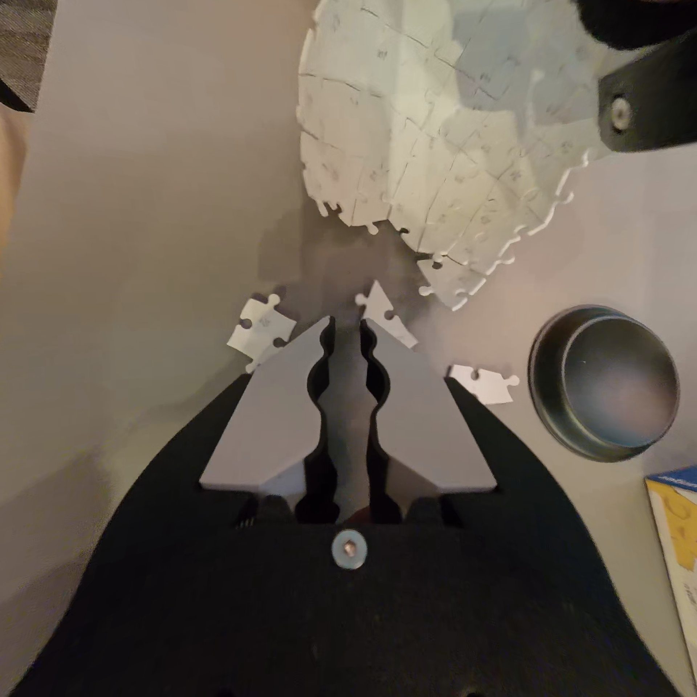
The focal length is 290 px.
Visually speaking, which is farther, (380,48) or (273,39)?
(273,39)

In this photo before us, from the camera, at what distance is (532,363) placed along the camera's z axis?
0.17 metres

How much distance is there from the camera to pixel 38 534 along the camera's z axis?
12.8 cm

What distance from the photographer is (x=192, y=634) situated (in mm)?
41

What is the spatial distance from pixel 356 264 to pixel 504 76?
10.8 centimetres

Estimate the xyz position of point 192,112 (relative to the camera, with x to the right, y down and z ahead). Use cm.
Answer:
(-8.7, -13.3, 16.4)

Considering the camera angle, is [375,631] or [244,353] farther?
[244,353]

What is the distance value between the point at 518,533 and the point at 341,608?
36mm

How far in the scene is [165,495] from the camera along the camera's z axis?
61mm

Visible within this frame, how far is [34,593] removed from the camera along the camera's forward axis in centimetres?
12.5

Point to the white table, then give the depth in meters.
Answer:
(151, 225), 0.153 meters

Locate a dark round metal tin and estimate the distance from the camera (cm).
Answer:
[607,384], 16.0 cm

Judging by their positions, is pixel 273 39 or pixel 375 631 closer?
pixel 375 631

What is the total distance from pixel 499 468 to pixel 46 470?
0.18 meters

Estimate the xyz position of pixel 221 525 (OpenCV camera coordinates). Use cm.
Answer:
(-2.4, 3.4, 5.6)

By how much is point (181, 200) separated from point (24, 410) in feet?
0.41

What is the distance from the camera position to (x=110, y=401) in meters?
0.14

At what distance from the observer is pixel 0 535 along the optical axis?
0.13 m

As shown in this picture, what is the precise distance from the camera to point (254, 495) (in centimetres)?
6.2
